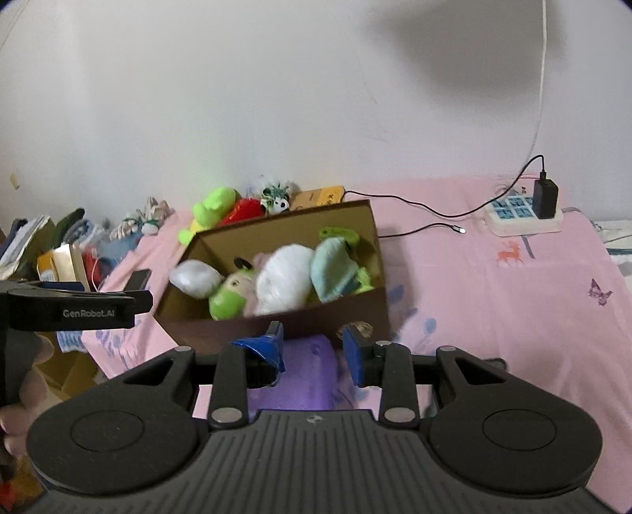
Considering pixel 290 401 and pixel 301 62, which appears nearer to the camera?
pixel 290 401

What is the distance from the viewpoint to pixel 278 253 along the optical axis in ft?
1.296

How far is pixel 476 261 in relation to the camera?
0.460 meters

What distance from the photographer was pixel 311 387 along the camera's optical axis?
299 mm

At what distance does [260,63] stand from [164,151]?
0.394 m

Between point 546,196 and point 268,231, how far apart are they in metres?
0.526

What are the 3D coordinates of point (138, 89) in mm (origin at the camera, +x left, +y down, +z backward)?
(502, -474, -618)

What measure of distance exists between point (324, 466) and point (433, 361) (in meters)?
0.056

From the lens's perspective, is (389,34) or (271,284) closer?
(271,284)

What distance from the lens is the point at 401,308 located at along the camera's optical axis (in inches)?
17.07

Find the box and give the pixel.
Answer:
(284, 322)

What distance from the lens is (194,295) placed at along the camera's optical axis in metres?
0.421

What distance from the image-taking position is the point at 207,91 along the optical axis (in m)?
0.619

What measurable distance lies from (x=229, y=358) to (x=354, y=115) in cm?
65.5

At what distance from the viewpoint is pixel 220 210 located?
723mm

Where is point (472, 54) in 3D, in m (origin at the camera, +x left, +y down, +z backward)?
(-0.340, -0.443, -0.459)

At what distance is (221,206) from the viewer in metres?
0.723

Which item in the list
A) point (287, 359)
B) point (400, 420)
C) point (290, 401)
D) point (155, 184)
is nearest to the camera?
point (400, 420)
